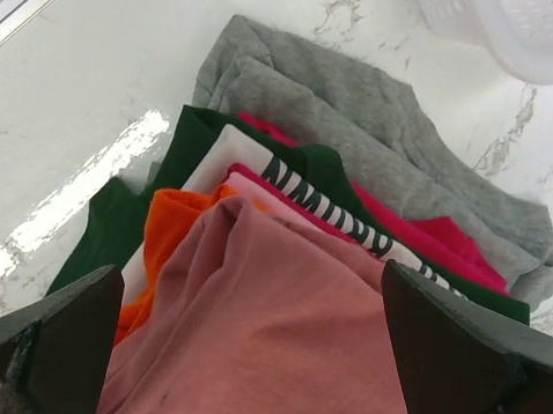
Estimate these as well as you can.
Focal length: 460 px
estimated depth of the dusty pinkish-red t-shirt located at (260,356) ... 166 millimetres
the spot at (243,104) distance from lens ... 261 millimetres
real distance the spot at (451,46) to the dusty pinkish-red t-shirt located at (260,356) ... 252 millimetres
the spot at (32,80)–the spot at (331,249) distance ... 207 millimetres
